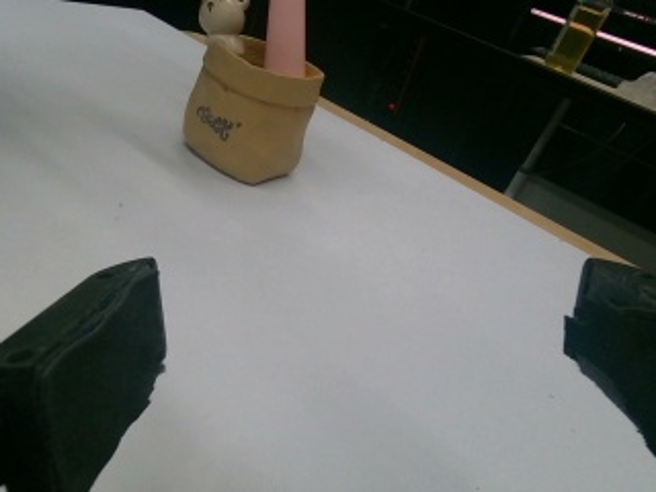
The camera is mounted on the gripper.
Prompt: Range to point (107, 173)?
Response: 26.0 centimetres

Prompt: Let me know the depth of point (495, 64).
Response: 106.1 centimetres

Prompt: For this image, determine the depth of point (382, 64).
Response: 172.0 centimetres

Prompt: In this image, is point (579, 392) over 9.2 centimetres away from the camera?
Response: yes

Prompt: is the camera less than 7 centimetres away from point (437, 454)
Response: no

